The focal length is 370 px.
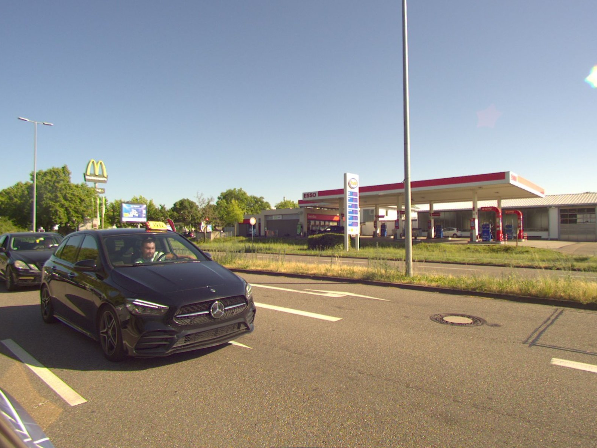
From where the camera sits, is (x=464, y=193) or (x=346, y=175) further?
(x=464, y=193)

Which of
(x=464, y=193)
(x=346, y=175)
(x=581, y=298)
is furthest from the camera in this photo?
(x=464, y=193)

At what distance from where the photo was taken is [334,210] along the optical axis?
61461 mm

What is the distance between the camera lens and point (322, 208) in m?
59.2

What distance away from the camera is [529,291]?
24.6 ft

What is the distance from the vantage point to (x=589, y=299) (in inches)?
268

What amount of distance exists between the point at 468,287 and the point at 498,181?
26.5 metres

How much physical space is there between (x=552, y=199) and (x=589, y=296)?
180ft

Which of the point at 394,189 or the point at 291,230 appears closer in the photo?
the point at 394,189

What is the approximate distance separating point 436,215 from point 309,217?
60.2 feet

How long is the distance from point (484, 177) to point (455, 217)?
84.8 feet

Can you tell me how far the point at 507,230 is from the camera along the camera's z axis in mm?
41192

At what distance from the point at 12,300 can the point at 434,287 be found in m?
9.54

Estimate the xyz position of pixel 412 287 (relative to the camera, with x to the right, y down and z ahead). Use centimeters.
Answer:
(275, 148, 887)

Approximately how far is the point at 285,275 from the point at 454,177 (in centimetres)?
2679

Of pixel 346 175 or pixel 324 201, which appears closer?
pixel 346 175

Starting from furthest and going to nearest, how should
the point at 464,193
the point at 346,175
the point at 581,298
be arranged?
the point at 464,193 > the point at 346,175 > the point at 581,298

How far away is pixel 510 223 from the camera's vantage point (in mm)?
41158

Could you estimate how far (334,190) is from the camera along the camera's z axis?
42487 millimetres

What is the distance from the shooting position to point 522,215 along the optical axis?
40.3m

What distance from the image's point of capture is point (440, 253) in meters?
27.3

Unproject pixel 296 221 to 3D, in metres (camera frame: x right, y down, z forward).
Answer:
(-0.34, -0.35, 56.22)

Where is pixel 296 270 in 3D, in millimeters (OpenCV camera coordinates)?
(-47, 1430, 11689)
